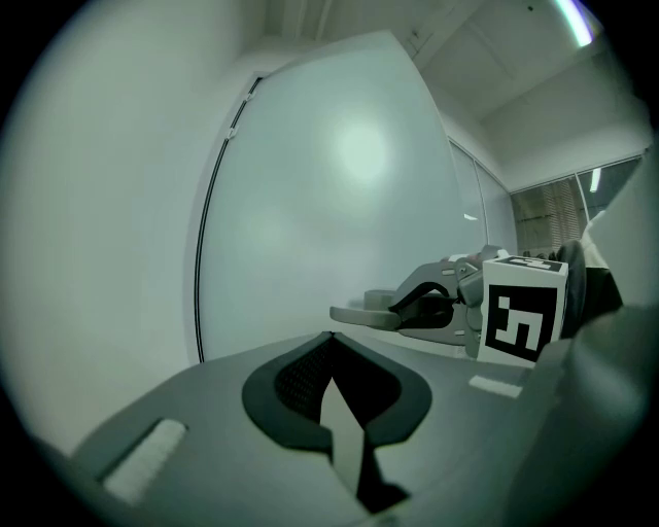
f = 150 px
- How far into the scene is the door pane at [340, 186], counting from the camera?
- Estimated at 711 mm.
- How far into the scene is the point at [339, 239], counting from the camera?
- Estimated at 705 mm.
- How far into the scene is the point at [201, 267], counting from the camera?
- Estimated at 534 mm.
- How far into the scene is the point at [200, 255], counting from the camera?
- Estimated at 531 mm.
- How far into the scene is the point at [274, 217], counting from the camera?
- Estimated at 626 mm.
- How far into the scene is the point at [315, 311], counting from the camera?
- Estimated at 662 mm.
